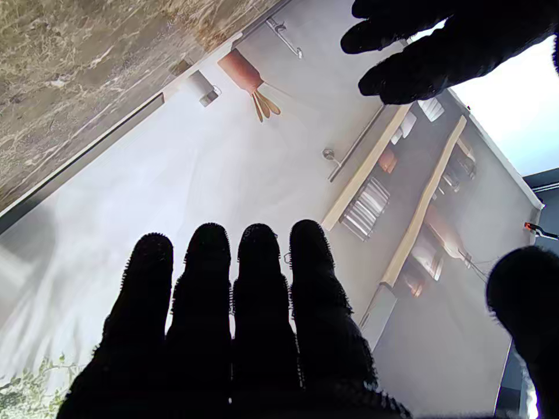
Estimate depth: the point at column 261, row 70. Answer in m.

0.766 m.

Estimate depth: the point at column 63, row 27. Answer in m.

0.221 m.

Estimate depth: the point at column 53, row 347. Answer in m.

0.479 m.

